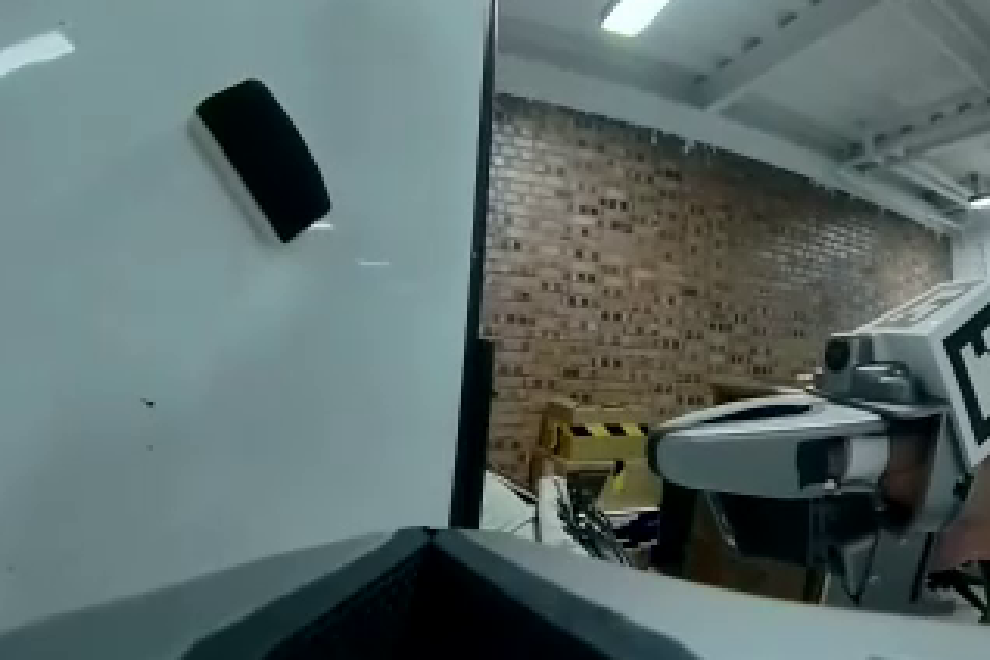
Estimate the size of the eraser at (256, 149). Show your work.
Actual span ≈ 11.3 cm
Endpoints: (221, 92), (307, 230)
Span in the image = √((307 - 221)² + (230 - 92)²) = 163 px
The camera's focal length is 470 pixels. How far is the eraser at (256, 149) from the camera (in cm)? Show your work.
Distance from the camera = focal length · actual span / span in the image = 470 · 11.3 / 163 = 32.6 cm
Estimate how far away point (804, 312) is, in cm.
263.4
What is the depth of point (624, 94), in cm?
251.0
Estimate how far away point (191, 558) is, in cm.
29.8
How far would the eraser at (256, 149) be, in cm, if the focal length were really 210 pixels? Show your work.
Distance from the camera = focal length · actual span / span in the image = 210 · 11.3 / 163 = 14.6 cm
